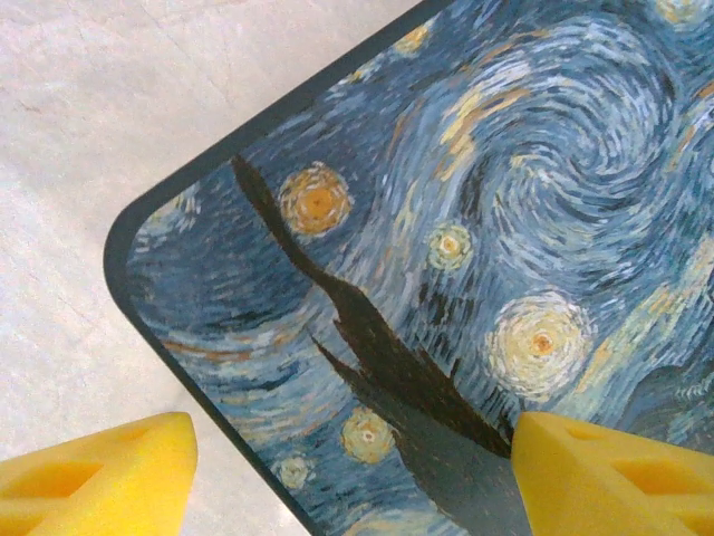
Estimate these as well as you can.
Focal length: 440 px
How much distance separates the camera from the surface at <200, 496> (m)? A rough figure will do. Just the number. 0.16
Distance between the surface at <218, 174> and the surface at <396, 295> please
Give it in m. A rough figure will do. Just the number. 0.04
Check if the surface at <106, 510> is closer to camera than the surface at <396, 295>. yes
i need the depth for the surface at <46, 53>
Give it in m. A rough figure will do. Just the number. 0.14
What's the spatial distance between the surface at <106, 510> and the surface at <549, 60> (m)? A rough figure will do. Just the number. 0.11
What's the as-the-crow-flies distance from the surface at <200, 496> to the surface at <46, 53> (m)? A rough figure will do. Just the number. 0.16
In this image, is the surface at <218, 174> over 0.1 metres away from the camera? no
